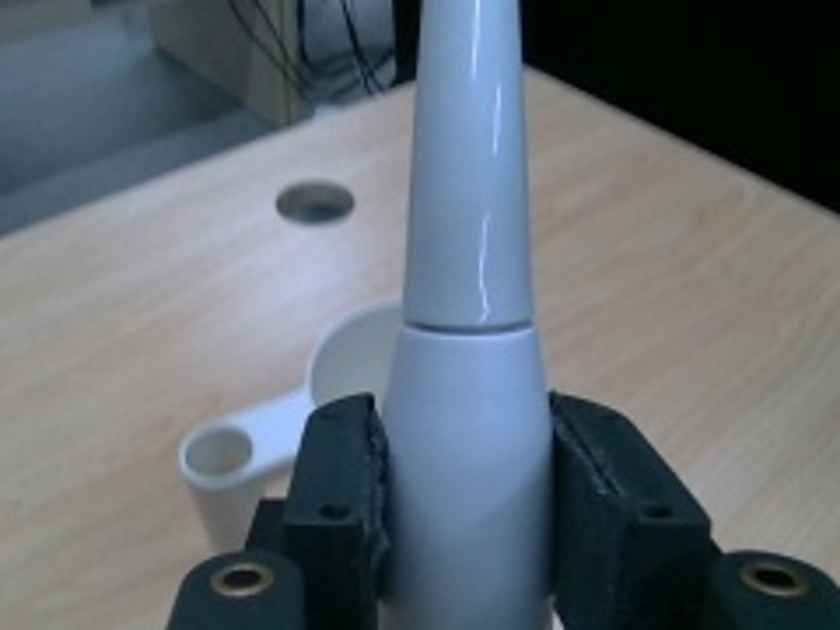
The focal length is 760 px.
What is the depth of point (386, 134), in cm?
52.9
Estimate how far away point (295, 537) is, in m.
0.07
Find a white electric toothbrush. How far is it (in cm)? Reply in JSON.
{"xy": [467, 586], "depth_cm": 9.3}
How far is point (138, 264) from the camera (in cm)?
42.7
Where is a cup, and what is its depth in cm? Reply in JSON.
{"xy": [239, 449], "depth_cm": 23.1}
